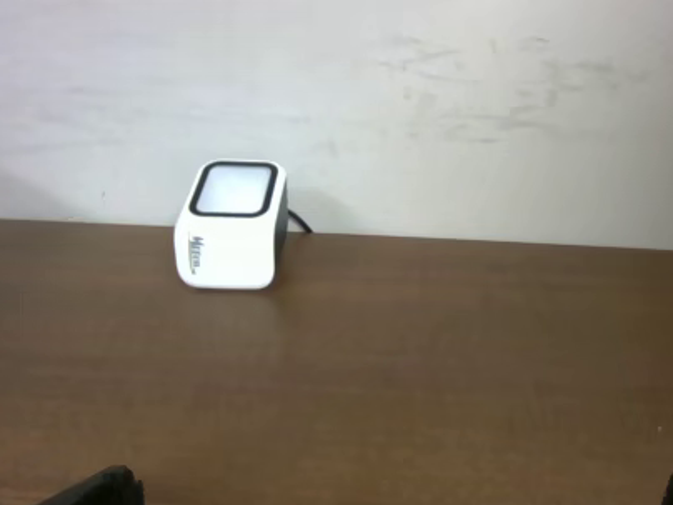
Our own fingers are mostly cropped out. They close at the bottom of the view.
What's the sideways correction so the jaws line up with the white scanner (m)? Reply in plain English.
Taken left-right from the claw, the white scanner is located 0.152 metres left.
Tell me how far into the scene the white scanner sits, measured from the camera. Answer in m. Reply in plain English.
In camera coordinates, the white scanner has a depth of 0.481 metres.
